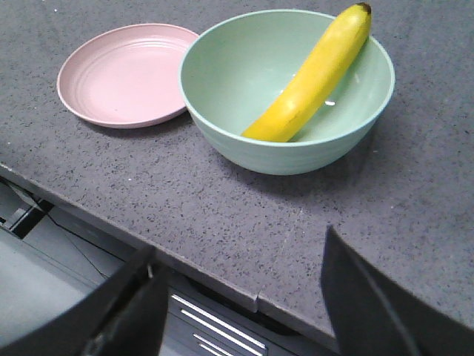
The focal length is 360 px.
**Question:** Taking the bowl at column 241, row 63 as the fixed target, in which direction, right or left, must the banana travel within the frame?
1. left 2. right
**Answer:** 1

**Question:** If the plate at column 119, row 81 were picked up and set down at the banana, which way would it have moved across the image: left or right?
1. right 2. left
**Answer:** 1

